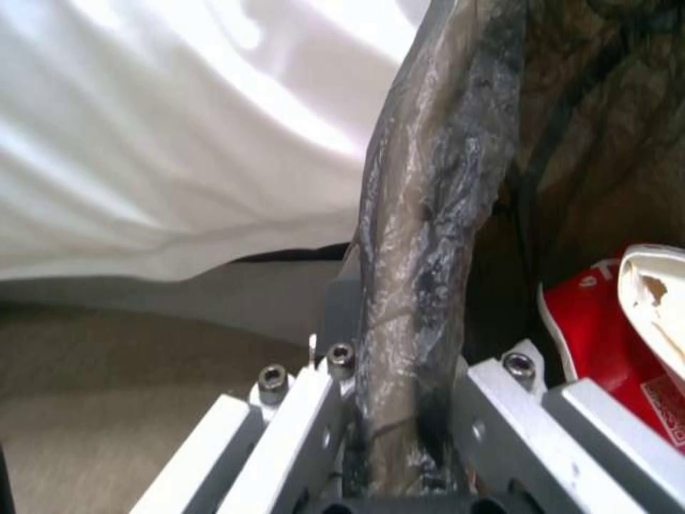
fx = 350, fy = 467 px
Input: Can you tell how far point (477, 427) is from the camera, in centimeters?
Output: 8.7 centimeters
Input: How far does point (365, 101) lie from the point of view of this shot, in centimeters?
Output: 28.4 centimeters
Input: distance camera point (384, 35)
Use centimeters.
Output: 26.3 centimeters
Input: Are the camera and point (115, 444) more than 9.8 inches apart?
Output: yes
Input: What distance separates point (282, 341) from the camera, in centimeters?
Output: 61.5 centimeters
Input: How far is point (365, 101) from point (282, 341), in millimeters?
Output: 408 millimeters
